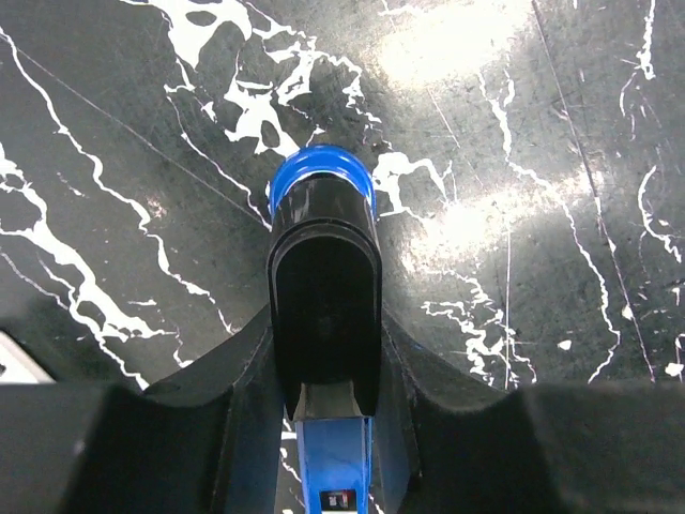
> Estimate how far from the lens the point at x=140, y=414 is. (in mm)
43 mm.
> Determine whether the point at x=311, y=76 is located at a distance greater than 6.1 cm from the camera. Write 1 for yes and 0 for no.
1
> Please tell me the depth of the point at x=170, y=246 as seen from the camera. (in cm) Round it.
16 cm.
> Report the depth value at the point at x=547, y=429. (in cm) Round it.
3 cm.
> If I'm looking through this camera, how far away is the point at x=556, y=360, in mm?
176 mm.
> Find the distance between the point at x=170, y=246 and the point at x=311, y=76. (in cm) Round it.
8 cm.
